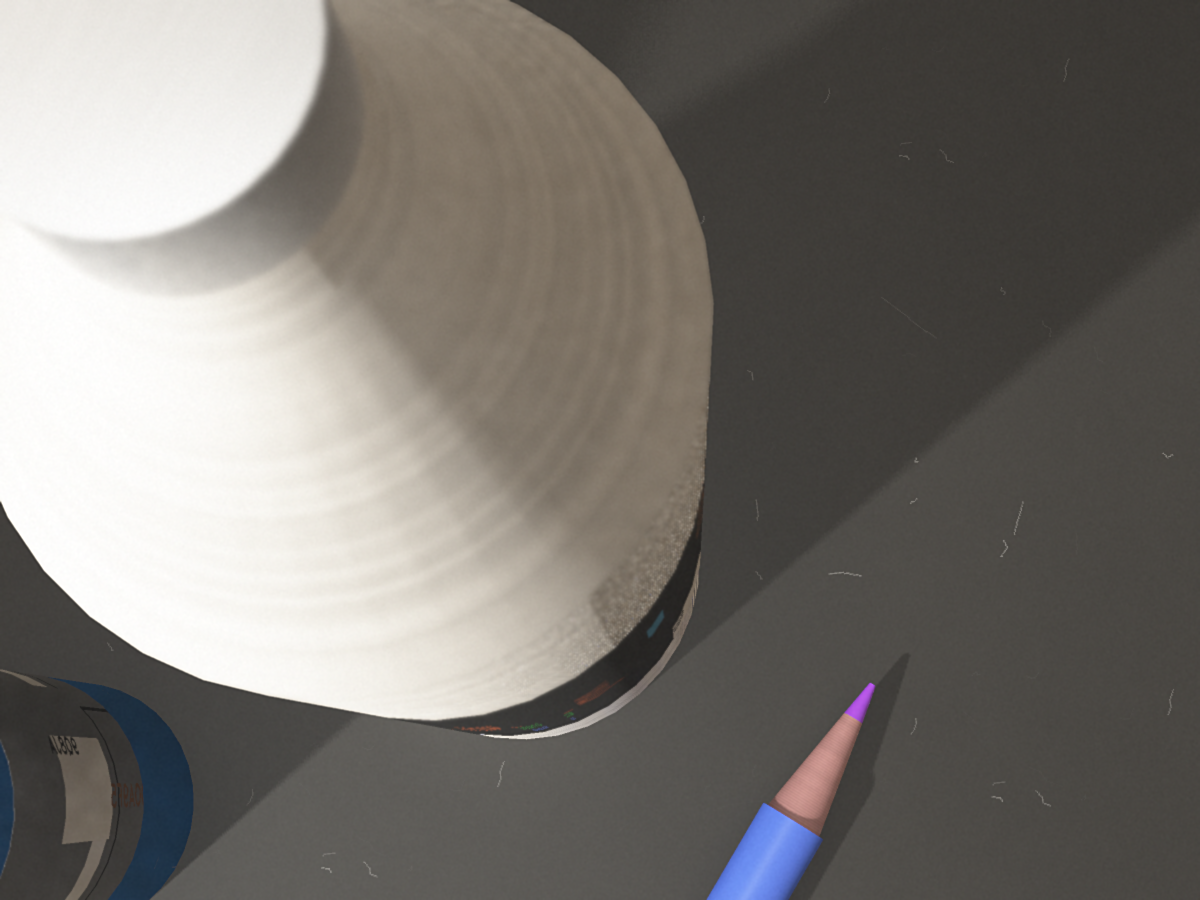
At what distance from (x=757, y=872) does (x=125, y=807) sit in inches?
5.59

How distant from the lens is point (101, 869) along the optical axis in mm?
364

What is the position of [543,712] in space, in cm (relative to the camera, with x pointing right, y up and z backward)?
(-1.0, -4.7, -31.0)

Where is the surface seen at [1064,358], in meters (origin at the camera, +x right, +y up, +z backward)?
(0.116, 0.023, -0.433)

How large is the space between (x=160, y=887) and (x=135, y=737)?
4.8 centimetres

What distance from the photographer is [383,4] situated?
17.1cm

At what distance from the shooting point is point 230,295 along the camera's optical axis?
13.9cm

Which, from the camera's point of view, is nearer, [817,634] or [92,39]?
[92,39]

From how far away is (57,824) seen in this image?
0.332 meters

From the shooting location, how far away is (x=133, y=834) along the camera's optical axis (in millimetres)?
378

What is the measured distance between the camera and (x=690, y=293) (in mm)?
195

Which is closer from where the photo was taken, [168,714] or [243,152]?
[243,152]

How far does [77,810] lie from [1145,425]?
265 mm

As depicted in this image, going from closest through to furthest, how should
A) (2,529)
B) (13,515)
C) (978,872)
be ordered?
(13,515) < (978,872) < (2,529)

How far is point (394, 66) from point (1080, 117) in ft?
1.069

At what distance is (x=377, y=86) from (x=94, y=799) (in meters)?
0.244

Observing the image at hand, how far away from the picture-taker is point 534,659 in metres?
0.216

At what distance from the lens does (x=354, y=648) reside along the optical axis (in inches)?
7.33

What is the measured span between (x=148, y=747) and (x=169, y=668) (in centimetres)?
3.4

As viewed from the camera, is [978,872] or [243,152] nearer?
[243,152]

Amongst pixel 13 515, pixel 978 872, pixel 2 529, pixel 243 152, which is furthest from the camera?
pixel 2 529

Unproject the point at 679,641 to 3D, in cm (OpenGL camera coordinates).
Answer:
(1.9, -4.6, -42.0)

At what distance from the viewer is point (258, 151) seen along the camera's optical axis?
0.403 ft
